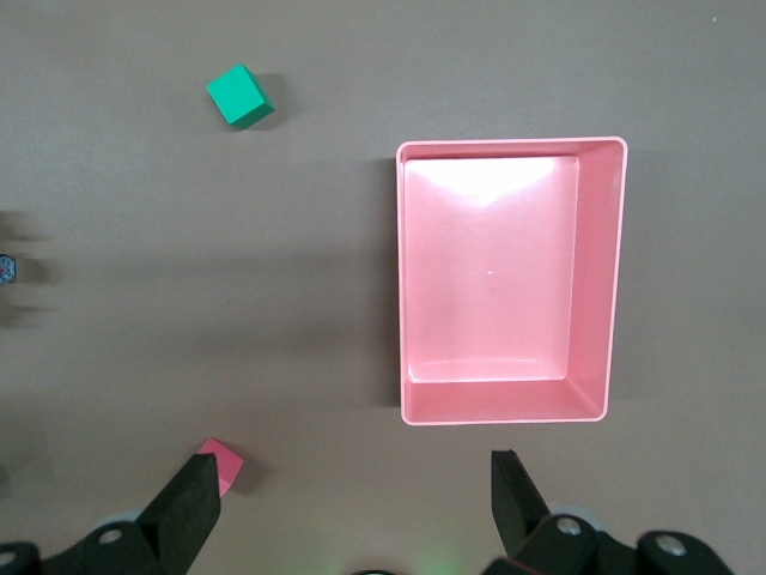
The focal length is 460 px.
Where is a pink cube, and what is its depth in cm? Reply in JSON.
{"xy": [230, 461], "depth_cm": 65.2}
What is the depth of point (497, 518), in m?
0.141
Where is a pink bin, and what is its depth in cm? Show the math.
Location: (511, 222)
Edge pixels: (400, 283), (617, 279)
Size in the image = sqrt((617 - 400)**2 + (283 - 279)**2) = 217 px
True size ~ 25.6 cm
Distance = focal length * true size / size in the image = 460 * 25.6 / 217 = 54.3 cm
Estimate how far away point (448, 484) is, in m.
0.676
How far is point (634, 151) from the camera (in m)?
0.573
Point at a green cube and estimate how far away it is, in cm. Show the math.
Location: (237, 95)
Edge pixels: (220, 110), (259, 85)
Size in the image = sqrt((259 - 220)**2 + (110 - 85)**2) = 46 px
True size ~ 5.2 cm
Distance = focal length * true size / size in the image = 460 * 5.2 / 46 = 52.0 cm
